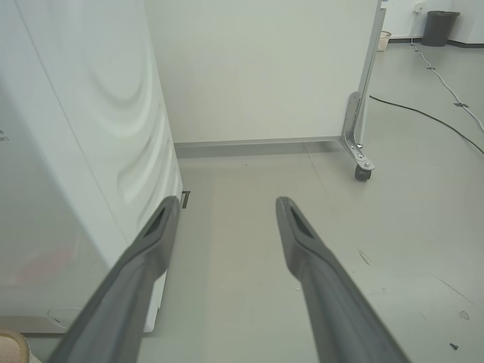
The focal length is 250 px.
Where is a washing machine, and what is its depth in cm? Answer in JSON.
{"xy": [37, 169], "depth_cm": 22.4}
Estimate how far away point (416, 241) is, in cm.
60.5
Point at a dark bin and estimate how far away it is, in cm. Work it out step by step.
Position in the image: (440, 21)
Opposite edges: (425, 25), (451, 31)
Span in the image = sqrt((451 - 425)^2 + (31 - 25)^2) = 27 px
Physical span: about 25.8 cm
Depth = focal length * physical span / span in the image = 250 * 25.8 / 27 = 238.9 cm
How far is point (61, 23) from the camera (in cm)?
24.5
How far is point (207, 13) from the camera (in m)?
0.670
